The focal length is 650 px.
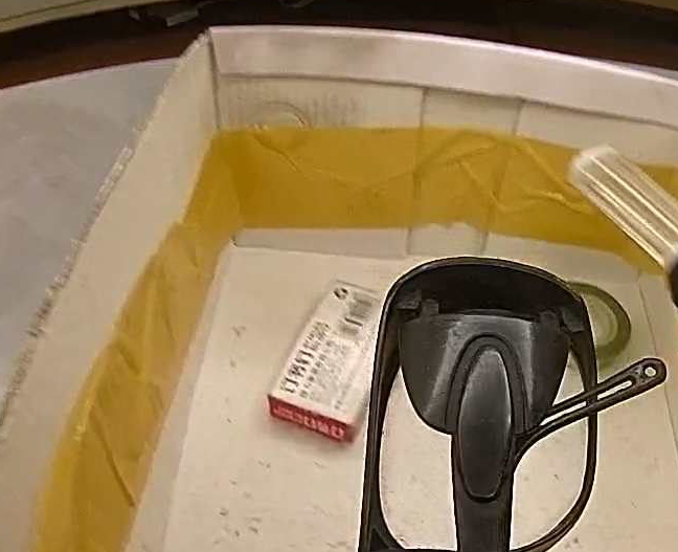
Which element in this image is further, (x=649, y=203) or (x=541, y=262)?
(x=541, y=262)

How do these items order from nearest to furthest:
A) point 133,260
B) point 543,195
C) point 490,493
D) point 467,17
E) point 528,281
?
1. point 490,493
2. point 528,281
3. point 133,260
4. point 543,195
5. point 467,17

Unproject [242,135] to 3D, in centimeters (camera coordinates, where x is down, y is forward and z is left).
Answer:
(-6.3, 28.0, 4.4)

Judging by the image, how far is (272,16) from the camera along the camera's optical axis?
1545 millimetres

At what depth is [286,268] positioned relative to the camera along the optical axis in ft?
1.04

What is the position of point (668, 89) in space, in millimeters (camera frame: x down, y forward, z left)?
(-83, 234, -129)

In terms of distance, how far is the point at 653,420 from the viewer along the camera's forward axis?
0.839 ft

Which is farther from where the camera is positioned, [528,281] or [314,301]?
[314,301]

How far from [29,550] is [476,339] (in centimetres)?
11.3

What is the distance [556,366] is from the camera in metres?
0.12

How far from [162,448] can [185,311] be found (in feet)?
0.18

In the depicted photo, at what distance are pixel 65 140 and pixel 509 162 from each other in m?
0.30

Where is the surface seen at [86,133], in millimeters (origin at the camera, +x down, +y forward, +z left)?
(-104, 418, 176)

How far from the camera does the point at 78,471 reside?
157 millimetres

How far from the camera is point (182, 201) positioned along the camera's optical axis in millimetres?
240

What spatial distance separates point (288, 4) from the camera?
5.124 ft

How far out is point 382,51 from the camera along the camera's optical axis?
245mm

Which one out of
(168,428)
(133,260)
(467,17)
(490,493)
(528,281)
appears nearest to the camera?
(490,493)

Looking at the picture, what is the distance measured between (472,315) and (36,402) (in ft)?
0.33

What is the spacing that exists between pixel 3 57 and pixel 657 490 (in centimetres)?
184.9

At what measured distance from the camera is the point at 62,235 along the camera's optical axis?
34.7 centimetres

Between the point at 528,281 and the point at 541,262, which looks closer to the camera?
the point at 528,281

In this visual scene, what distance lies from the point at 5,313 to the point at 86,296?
0.18 metres
